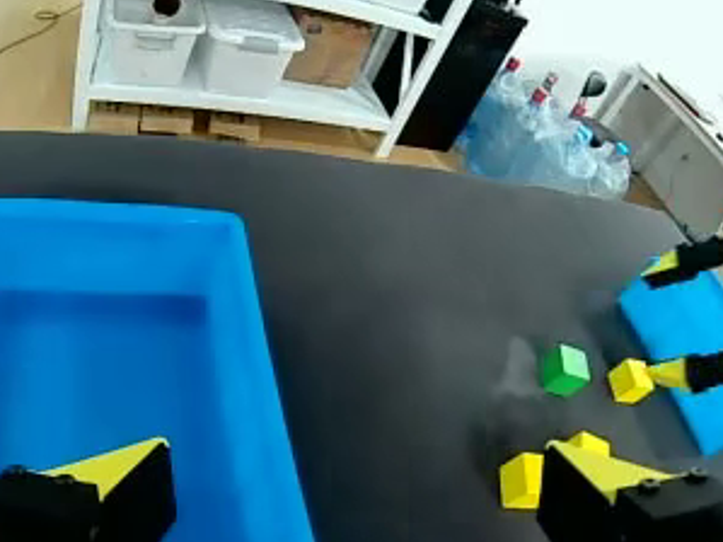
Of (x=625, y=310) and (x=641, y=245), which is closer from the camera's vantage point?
(x=625, y=310)

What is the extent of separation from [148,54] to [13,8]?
1.063 metres

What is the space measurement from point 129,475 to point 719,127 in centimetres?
300.0

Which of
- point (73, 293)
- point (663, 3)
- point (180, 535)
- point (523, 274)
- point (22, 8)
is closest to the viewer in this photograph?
point (180, 535)

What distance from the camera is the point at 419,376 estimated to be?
36.0cm

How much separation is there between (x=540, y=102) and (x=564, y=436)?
177.4cm

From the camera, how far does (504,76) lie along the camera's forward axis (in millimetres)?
1951

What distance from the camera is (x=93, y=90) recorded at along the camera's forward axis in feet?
4.225

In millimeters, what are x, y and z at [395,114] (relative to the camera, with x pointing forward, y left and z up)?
(1774, -123, 561)

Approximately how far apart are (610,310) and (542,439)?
0.232 metres

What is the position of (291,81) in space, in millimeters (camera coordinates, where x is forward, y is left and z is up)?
(1678, 243, 661)

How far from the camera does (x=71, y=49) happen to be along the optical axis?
157.2cm

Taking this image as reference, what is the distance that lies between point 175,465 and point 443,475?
17.0 cm

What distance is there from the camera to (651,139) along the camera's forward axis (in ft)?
8.870

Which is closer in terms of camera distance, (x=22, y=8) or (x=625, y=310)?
(x=625, y=310)

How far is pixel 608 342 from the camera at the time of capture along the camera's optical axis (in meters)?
0.488

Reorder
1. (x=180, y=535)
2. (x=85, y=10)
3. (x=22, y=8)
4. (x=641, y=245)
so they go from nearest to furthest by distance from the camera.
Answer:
(x=180, y=535)
(x=641, y=245)
(x=85, y=10)
(x=22, y=8)

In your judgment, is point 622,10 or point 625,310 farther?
point 622,10

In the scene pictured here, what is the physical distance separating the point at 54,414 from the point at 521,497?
0.290m

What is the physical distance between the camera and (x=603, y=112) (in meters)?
2.695

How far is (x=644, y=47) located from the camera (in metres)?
2.410

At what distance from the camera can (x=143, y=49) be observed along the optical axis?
1.271m

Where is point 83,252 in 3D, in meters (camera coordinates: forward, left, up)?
(0.267, 0.162, 0.010)
